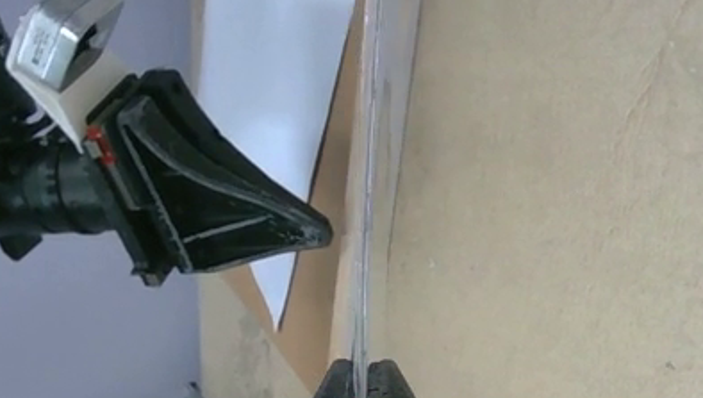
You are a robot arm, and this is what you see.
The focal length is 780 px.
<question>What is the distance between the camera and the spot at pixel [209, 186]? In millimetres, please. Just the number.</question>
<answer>410</answer>
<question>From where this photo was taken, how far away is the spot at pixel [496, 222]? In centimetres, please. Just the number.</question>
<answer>33.5</answer>
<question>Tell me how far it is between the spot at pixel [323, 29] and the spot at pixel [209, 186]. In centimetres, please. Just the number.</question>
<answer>13.8</answer>
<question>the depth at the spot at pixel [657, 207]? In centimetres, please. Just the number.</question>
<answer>25.4</answer>
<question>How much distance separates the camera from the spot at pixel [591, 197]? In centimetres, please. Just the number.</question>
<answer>28.2</answer>
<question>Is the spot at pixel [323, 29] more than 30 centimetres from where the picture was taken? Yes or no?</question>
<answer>yes</answer>
